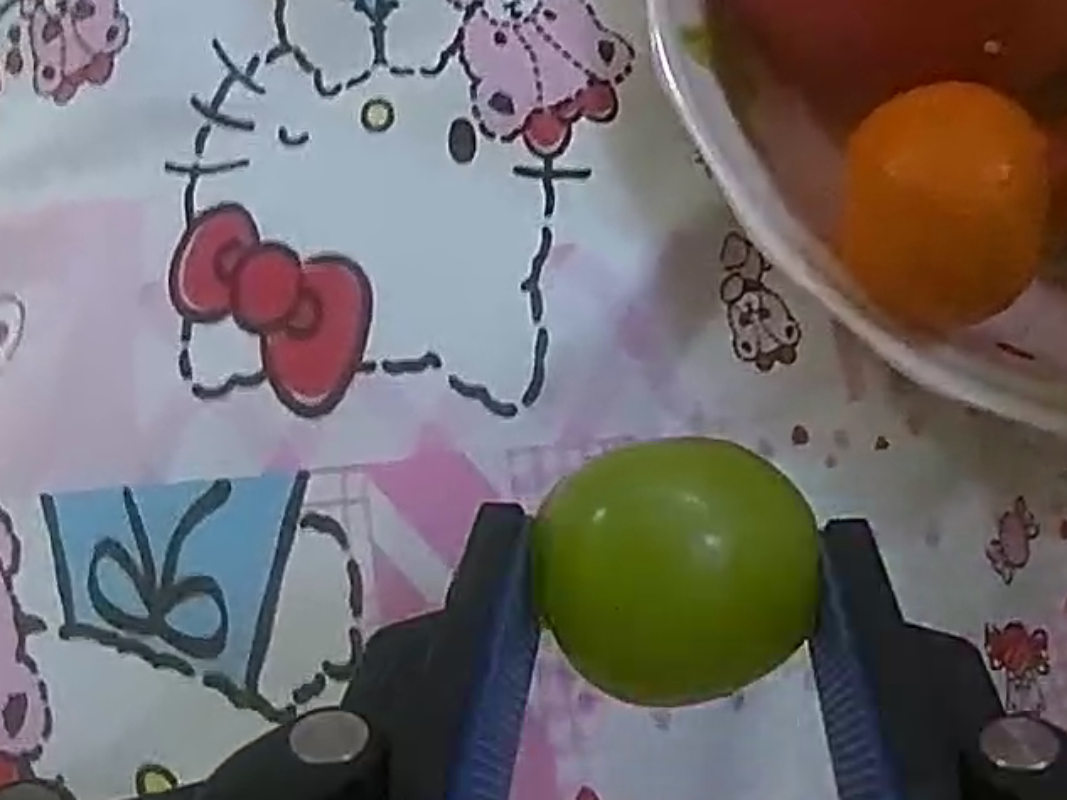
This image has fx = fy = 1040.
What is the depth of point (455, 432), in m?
0.18
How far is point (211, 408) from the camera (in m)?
0.18
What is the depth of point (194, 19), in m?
0.21
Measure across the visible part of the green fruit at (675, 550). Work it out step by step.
True span ≈ 3.2 cm
Edge pixels: (671, 438), (681, 704)
Apparent span = √((681 - 671)² + (704 - 438)²) = 266 px
